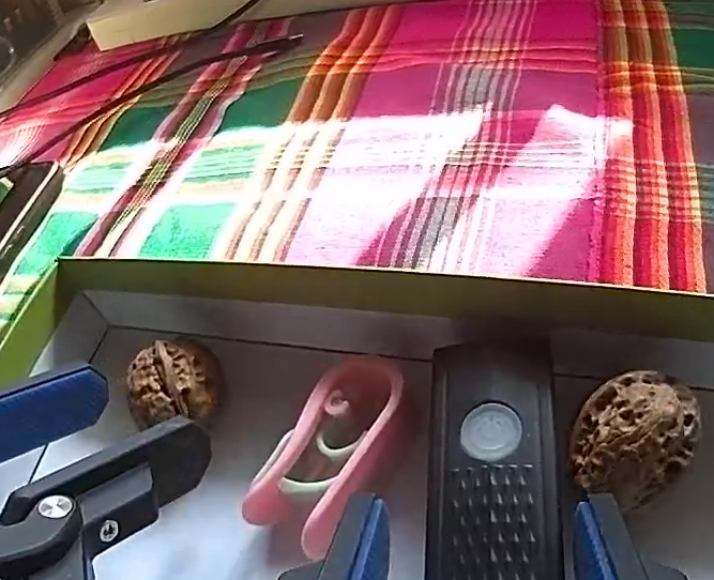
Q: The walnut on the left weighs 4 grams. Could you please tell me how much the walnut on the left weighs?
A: It weighs 4 grams.
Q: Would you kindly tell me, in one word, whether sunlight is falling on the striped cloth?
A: Yes
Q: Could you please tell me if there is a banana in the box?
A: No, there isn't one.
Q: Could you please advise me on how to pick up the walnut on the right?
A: Close the gripper gently around its rounded sides, using just enough force to stop it slipping without cracking the shell.
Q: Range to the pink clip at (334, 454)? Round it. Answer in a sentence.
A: Looking through the camera, the pink clip at (334, 454) is about 0.15 m away.
